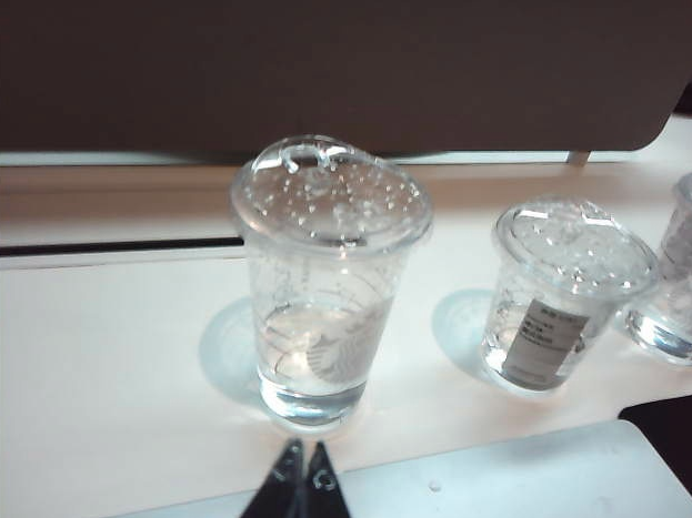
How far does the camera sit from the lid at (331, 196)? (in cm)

around 23.1 cm

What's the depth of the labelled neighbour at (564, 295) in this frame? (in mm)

around 274 mm

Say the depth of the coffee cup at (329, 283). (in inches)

around 8.7 in

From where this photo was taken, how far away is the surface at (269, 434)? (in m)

around 0.297 m

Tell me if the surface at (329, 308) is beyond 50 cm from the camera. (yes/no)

no

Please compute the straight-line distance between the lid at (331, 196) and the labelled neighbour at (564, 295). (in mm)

around 142 mm

